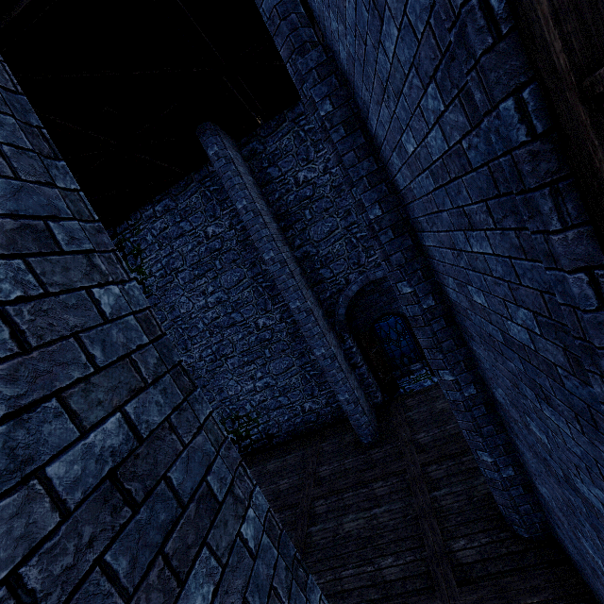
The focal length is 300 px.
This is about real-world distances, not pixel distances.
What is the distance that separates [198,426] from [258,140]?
371 inches

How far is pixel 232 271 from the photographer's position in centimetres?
1027

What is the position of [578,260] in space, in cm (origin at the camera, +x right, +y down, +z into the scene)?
(113, -17, 123)

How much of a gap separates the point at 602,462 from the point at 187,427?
257 cm

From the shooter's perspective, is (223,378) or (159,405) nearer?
(159,405)

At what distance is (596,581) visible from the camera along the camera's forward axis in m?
3.52

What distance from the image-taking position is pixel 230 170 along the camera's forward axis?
7.81m

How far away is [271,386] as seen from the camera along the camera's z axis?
1098cm

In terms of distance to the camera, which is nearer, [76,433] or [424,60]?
[76,433]

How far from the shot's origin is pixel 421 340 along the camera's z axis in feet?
15.1

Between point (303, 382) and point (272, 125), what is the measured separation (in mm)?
8409

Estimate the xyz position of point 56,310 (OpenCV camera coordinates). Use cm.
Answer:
(-104, 4, 127)

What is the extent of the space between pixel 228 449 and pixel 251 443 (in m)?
10.8

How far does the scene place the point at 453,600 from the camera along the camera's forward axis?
15.2 ft

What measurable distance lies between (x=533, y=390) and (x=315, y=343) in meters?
6.11

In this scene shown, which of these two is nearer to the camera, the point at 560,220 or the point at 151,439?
the point at 560,220

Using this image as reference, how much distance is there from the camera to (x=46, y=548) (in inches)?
36.3

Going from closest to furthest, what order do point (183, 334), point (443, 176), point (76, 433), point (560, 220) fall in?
point (76, 433) < point (560, 220) < point (443, 176) < point (183, 334)

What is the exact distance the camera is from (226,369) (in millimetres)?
11125

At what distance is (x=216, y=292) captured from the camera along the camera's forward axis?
1054 centimetres

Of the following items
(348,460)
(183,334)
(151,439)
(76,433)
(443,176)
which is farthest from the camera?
(183,334)

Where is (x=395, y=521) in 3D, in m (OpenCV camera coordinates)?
(1.97, 4.59, 6.32)

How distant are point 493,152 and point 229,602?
2480 millimetres
